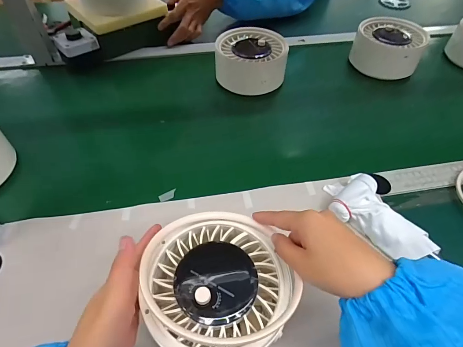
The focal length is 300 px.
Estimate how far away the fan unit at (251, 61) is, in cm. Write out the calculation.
Opposite edges: (214, 60), (287, 60)
Physical size: about 14.8 cm
Apparent size = 287 - 214 = 73 px
Distance = focal length * physical size / apparent size = 300 * 14.8 / 73 = 60.8 cm
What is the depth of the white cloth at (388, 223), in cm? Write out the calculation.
Opposite edges: (339, 183), (439, 259)
Physical size: about 16.3 cm
Apparent size = sqrt((439 - 339)^2 + (259 - 183)^2) = 126 px
Distance = focal length * physical size / apparent size = 300 * 16.3 / 126 = 38.8 cm
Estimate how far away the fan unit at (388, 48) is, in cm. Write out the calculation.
Opposite edges: (351, 47), (426, 47)
Physical size: about 16.3 cm
Apparent size = 426 - 351 = 75 px
Distance = focal length * physical size / apparent size = 300 * 16.3 / 75 = 65.2 cm
